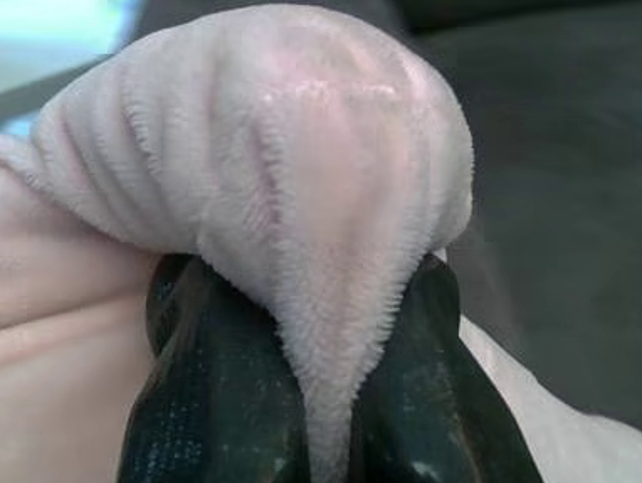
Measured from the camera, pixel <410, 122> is 2.8 inches away.
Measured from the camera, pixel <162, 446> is 2.2 inches away.
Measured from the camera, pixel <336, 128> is 2.6 inches away.
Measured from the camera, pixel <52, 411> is 4.1 inches away.
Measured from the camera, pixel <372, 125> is 2.6 inches away.
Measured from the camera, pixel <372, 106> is 2.7 inches away.
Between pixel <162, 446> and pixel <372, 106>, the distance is 1.5 inches.
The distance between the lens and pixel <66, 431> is 4.1 inches.
